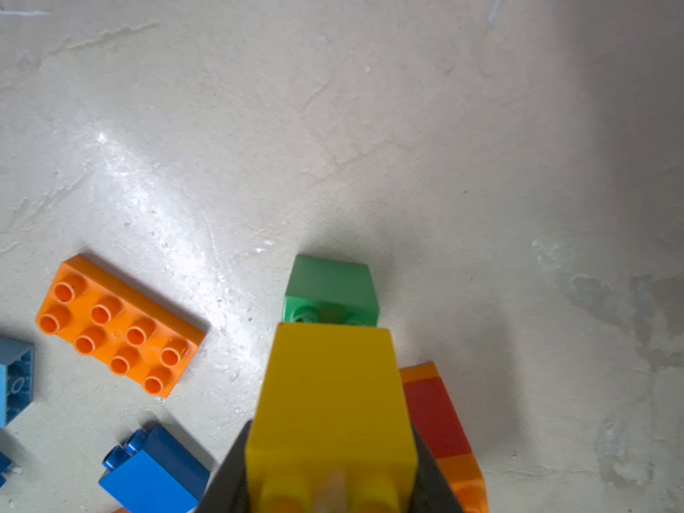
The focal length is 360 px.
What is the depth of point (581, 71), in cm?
13.2
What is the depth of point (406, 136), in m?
0.139
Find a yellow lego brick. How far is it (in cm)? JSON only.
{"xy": [333, 394], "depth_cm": 8.2}
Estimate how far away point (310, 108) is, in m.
0.137
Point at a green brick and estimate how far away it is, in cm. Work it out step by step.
Position in the image: (330, 286)
Edge pixels: (287, 287), (376, 296)
Size in the image = √((376 - 287)² + (296 - 287)²) = 89 px
Physical size ≈ 3.3 cm
Distance from the camera = focal length · physical size / size in the image = 360 · 3.3 / 89 = 13.3 cm
